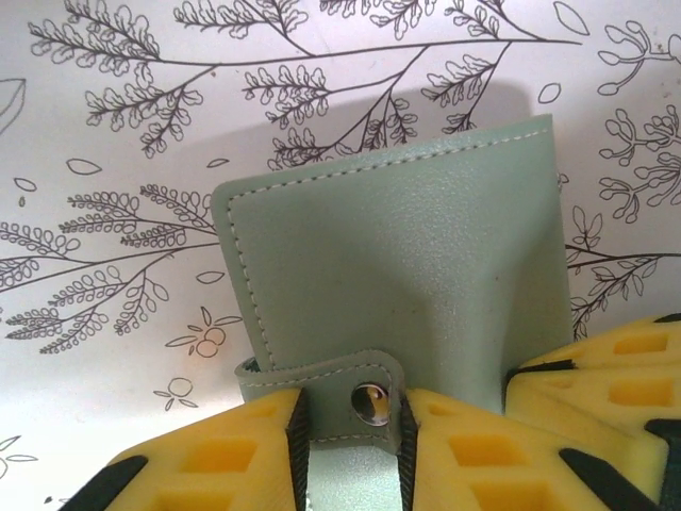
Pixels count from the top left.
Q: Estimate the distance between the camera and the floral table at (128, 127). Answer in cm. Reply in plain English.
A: About 9.1 cm.
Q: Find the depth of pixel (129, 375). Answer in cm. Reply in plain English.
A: I'd say 10.4 cm.
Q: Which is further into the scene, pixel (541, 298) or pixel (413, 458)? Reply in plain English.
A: Looks like pixel (541, 298).
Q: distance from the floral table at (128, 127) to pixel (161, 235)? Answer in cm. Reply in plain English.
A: Around 2.5 cm, point to point.
